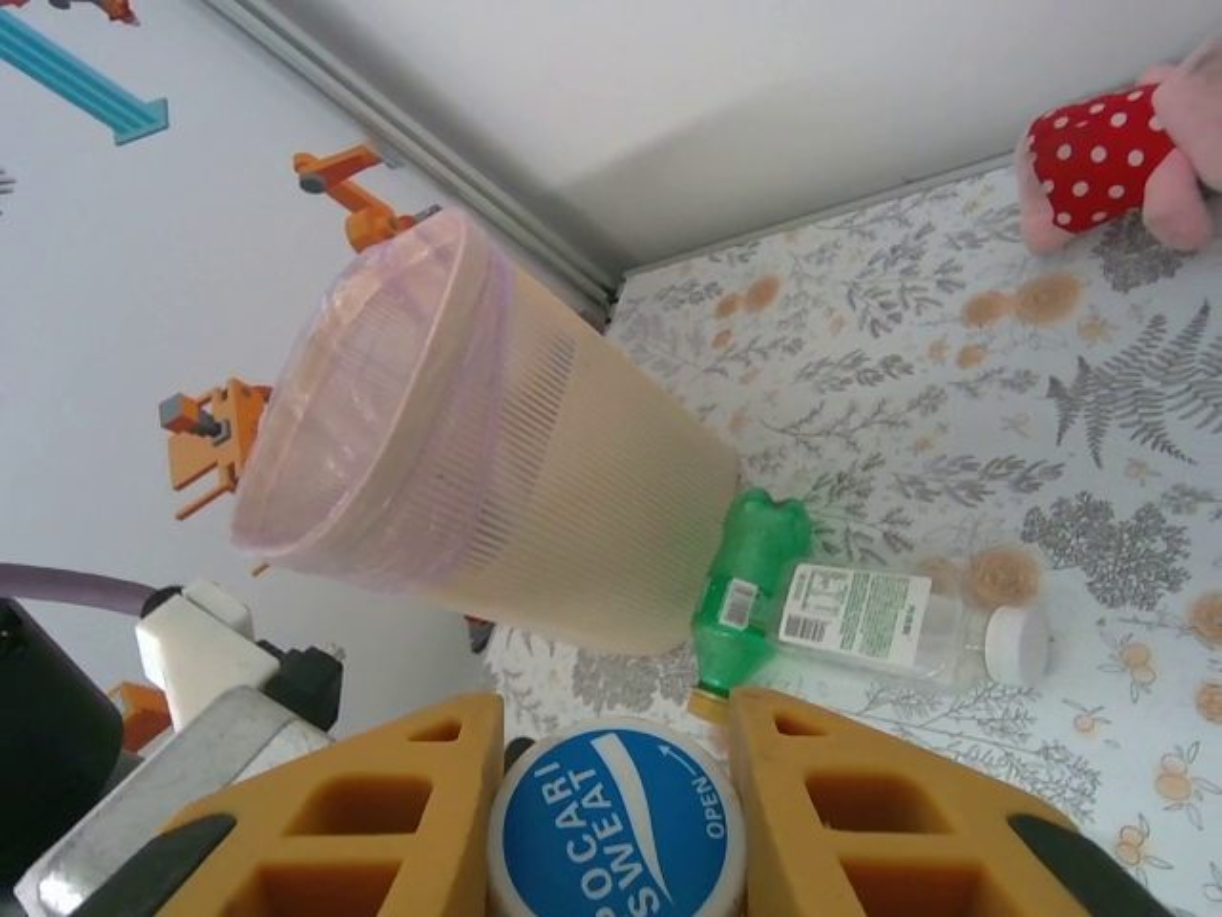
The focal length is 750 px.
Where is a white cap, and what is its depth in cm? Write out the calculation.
Position in the image: (1020, 631)
Edge pixels: (1015, 684), (1020, 608)
Apparent size = √((1020 − 1015)² + (684 − 608)²) = 76 px
Physical size ≈ 3.8 cm
Distance = focal length × physical size ÷ apparent size = 750 × 3.8 ÷ 76 = 37.5 cm
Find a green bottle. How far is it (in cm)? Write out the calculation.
Position in the image: (766, 533)
Edge pixels: (707, 719), (778, 503)
Apparent size = √((778 − 707)² + (719 − 503)²) = 227 px
Physical size ≈ 15.2 cm
Distance = focal length × physical size ÷ apparent size = 750 × 15.2 ÷ 227 = 50.2 cm
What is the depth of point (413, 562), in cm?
43.8
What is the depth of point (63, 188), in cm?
60.8
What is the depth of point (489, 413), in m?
0.439
